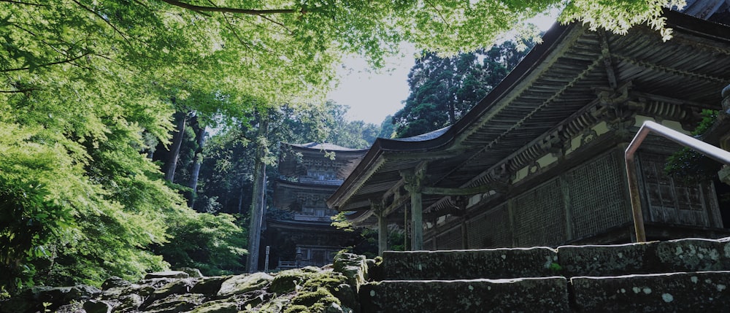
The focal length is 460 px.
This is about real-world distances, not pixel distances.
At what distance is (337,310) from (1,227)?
292cm

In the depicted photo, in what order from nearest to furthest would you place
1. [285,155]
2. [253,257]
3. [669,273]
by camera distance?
[669,273] → [253,257] → [285,155]

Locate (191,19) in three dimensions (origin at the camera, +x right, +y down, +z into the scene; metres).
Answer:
(-2.17, -1.72, 5.74)

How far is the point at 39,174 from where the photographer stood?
589cm

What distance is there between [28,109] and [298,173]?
1216 inches

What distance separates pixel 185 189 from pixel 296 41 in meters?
17.1

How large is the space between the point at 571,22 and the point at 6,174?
287 inches

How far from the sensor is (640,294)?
3.35 meters

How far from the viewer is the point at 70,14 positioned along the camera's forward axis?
15.9 ft

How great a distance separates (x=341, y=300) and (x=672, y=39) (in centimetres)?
565

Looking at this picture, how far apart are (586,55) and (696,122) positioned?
3076mm

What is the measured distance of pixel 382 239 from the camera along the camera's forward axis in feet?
43.6

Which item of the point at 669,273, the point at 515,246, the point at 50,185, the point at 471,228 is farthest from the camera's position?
the point at 471,228

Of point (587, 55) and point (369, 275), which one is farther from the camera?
point (587, 55)

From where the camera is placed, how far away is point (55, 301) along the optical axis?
176 inches

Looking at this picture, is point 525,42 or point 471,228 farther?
point 525,42

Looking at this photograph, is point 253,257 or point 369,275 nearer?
point 369,275

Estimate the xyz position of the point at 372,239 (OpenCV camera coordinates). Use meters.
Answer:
(0.35, 3.78, 20.77)

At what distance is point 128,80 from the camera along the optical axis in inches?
228

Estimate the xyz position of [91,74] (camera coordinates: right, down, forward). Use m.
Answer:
(-3.23, -0.97, 5.40)

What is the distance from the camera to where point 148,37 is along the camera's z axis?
539cm

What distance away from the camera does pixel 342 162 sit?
3622 centimetres

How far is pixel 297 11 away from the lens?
4684 millimetres
